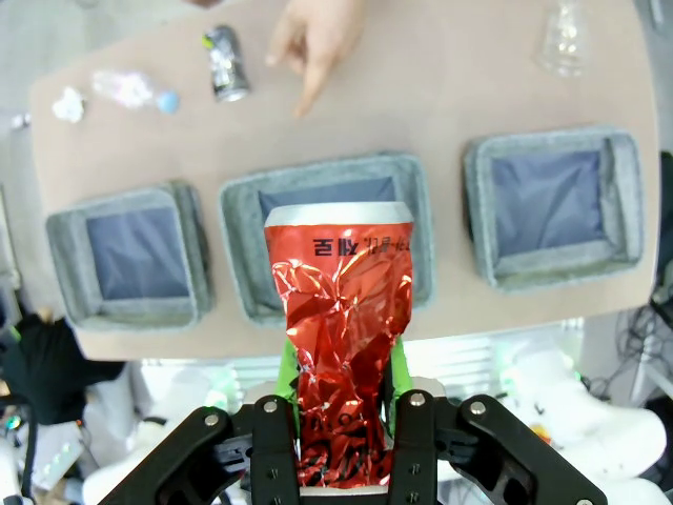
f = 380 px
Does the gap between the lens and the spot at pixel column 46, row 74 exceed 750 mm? yes
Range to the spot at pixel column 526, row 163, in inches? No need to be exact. Maybe 21 in.
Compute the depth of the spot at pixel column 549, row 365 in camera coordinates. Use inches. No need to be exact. Estimated at 27 in.
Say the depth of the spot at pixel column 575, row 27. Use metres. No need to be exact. The depth is 0.47 m.
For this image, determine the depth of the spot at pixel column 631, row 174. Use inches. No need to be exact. Roughly 18 in.
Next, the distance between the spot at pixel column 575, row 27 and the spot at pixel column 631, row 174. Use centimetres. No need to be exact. 27 cm or so.
